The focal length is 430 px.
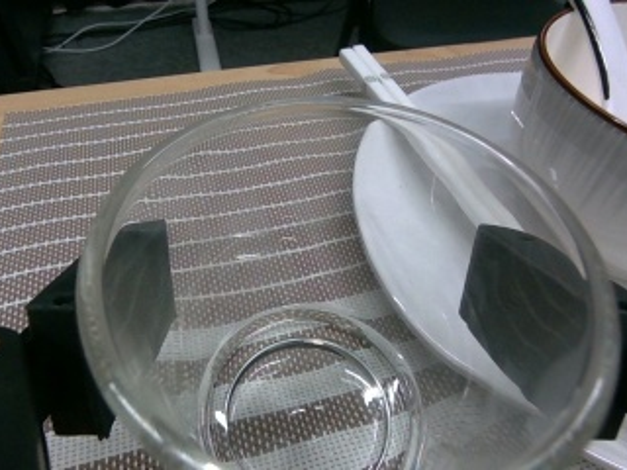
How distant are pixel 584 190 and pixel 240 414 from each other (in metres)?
0.114

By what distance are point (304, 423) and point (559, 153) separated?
4.20 inches

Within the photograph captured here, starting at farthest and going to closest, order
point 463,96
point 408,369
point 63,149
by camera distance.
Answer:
point 463,96
point 63,149
point 408,369

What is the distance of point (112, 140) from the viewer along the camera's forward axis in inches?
7.99

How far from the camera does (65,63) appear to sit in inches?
54.53

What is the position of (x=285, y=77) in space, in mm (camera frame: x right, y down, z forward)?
(-17, -92, 247)

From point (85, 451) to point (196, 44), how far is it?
1602 mm

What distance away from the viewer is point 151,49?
1478mm

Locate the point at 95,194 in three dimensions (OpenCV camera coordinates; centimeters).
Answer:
(-9.6, -1.8, 17.8)

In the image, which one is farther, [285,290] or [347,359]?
[285,290]

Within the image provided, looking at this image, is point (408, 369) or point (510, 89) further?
point (510, 89)

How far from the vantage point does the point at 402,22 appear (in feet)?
2.212

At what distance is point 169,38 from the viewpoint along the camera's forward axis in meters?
1.540

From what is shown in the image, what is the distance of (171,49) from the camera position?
1.485 m

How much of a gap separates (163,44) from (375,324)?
5.441 feet

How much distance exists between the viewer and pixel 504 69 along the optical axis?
0.887 feet

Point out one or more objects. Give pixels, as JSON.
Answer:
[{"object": "clear glass", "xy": [308, 398]}]

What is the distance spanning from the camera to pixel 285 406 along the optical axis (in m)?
0.105
